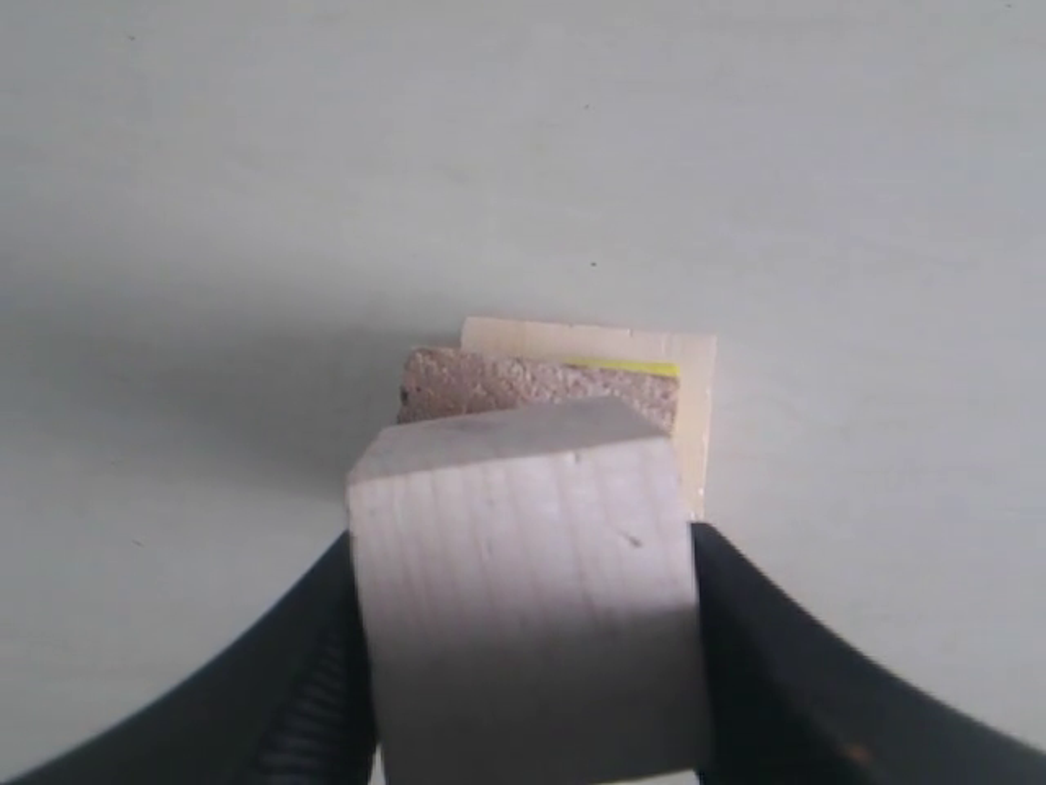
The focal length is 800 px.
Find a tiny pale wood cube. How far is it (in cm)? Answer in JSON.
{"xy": [525, 563], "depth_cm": 9.3}
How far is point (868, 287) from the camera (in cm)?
32.4
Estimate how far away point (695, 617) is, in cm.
9.5
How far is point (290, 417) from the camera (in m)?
0.355
